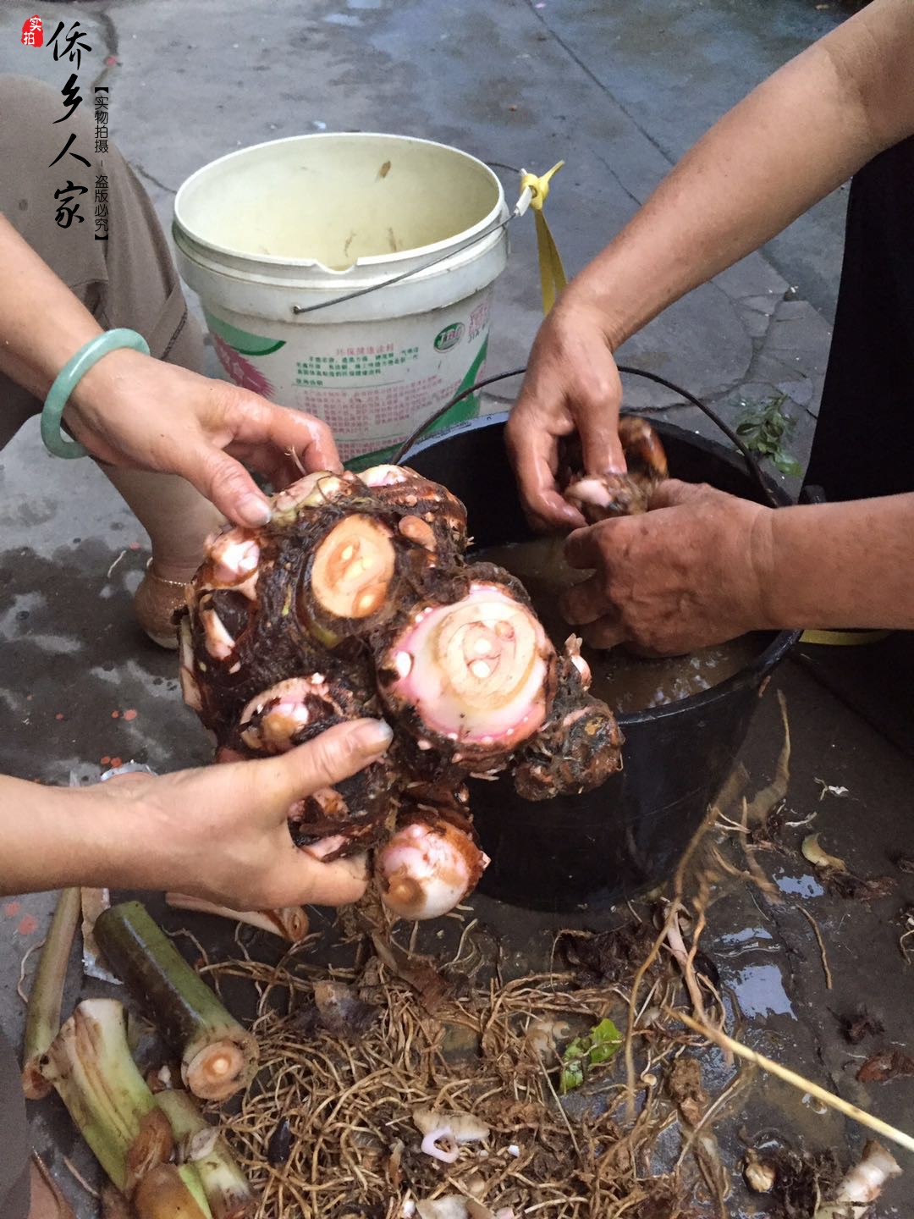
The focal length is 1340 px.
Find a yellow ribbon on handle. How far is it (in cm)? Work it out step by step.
Location: (545, 238)
Opposite edges: (534, 173), (547, 312)
Size in the image = √((547 − 534)² + (312 − 173)²) = 140 px
Real size ≈ 10.7 cm
Depth = focal length × real size / size in the image = 1340 × 10.7 / 140 = 102.4 cm
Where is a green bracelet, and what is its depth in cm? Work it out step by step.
Location: (74, 381)
Opposite edges: (44, 445), (115, 330)
Size in the image = √((115 − 44)² + (445 − 330)²) = 135 px
Real size ≈ 8.1 cm
Depth = focal length × real size / size in the image = 1340 × 8.1 / 135 = 80.4 cm
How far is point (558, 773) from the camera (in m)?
0.724
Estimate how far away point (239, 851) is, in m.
0.671
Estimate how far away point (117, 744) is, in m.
1.082
